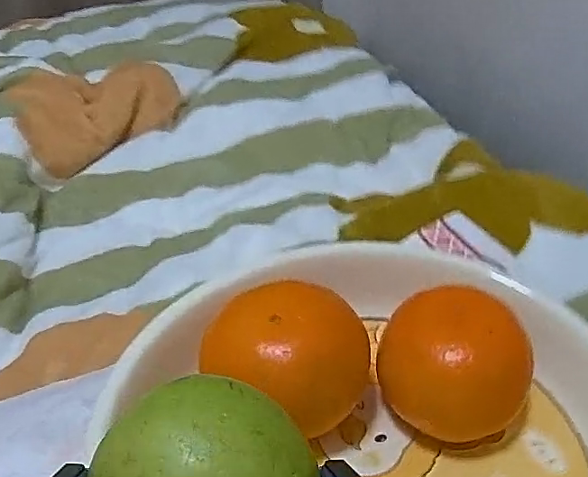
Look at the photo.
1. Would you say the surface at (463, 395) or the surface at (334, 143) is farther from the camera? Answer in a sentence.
I think the surface at (334, 143).
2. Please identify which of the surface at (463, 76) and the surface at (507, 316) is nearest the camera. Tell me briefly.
Should be the surface at (507, 316).
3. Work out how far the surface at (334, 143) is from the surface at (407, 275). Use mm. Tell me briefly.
Roughly 473 millimetres.
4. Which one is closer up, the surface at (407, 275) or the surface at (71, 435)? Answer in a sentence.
I'd say the surface at (71, 435).
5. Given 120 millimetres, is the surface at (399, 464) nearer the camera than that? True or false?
false
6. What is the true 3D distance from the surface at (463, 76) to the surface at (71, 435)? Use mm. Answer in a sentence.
The distance is about 873 millimetres.
